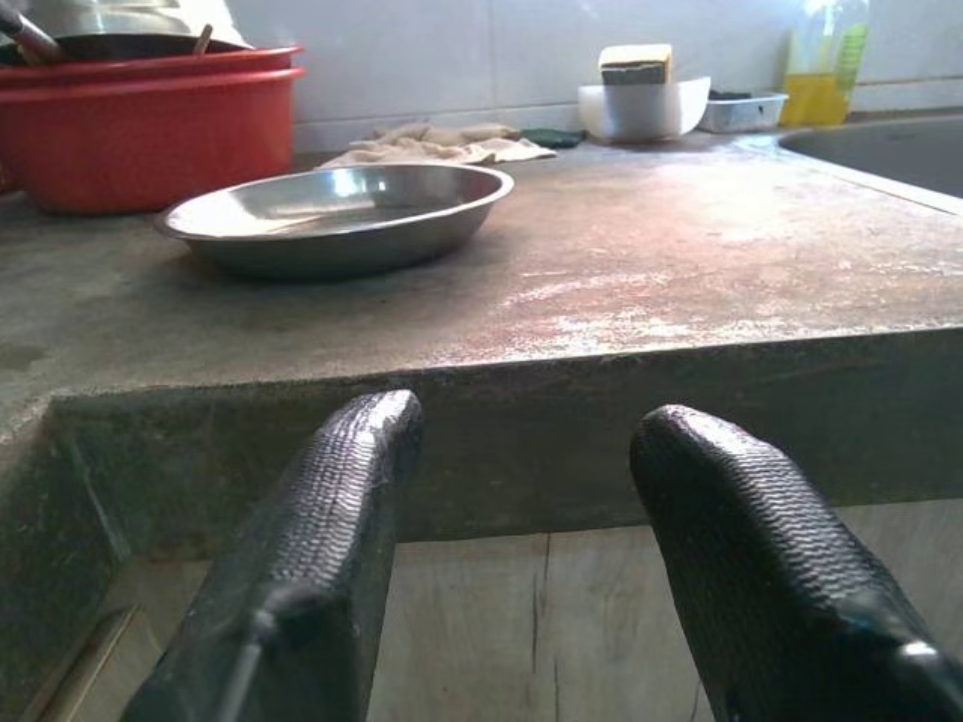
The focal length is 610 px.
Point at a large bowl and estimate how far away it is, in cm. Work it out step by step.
Position in the image: (620, 113)
Edge pixels: (579, 117), (704, 108)
Apparent size = sqrt((704 - 579)^2 + (117 - 108)^2) = 125 px
True size ≈ 12.5 cm
Depth = focal length * true size / apparent size = 610 * 12.5 / 125 = 61.0 cm
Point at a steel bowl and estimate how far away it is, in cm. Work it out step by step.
Position in the image: (376, 236)
Edge pixels: (176, 238), (489, 210)
Apparent size = sqrt((489 - 176)^2 + (238 - 210)^2) = 314 px
True size ≈ 14.5 cm
Depth = focal length * true size / apparent size = 610 * 14.5 / 314 = 28.2 cm
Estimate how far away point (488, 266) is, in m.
0.299
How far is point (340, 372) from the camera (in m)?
0.207
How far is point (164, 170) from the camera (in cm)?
46.2
